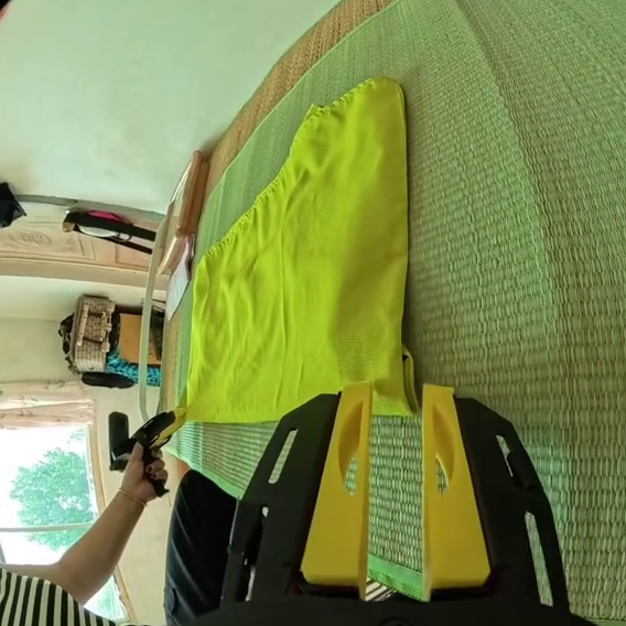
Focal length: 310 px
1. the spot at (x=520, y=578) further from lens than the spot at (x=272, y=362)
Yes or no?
No.
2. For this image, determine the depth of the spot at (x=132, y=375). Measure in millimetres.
2437
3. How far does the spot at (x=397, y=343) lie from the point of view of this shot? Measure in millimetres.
195
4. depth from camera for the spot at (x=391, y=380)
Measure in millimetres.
189
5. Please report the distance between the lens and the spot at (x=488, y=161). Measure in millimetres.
176
